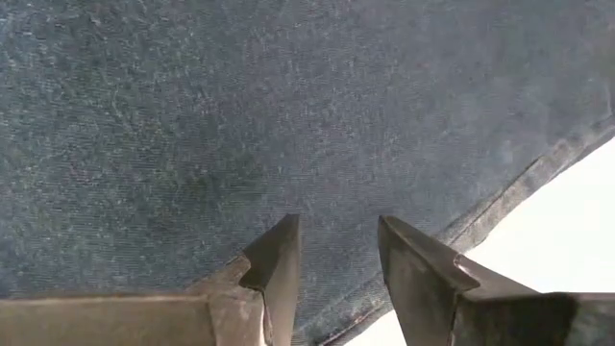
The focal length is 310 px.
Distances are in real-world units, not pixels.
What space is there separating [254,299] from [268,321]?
0.011 meters

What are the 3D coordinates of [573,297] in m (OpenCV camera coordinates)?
(0.030, 0.014, 0.035)

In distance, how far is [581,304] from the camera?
0.034 m

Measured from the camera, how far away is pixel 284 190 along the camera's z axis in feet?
0.473

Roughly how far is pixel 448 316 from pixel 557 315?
0.027 metres

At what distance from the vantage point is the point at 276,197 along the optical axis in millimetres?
143

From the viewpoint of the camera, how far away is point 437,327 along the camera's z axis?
0.216 feet

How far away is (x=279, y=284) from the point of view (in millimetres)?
71

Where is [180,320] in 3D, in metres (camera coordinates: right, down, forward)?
(-0.015, 0.017, 0.036)

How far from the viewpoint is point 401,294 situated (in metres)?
0.086

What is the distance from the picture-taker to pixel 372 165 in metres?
0.158

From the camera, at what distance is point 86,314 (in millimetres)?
36

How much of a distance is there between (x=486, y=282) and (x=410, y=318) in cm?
2.6

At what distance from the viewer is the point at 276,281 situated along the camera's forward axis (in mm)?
68

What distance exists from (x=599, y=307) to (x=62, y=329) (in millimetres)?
62

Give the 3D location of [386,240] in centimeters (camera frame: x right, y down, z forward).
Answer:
(2.3, 2.0, 9.5)
